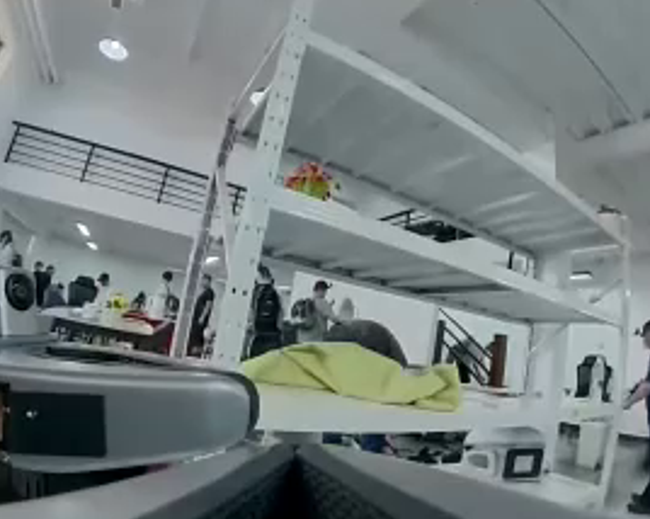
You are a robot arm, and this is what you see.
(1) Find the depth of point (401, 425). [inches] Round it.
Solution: 31 in
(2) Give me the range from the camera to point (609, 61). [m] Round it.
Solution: 1.69 m
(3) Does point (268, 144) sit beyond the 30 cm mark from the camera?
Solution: yes
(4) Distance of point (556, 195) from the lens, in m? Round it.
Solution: 1.34 m
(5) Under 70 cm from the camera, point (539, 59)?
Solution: no
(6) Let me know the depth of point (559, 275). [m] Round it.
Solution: 2.06 m
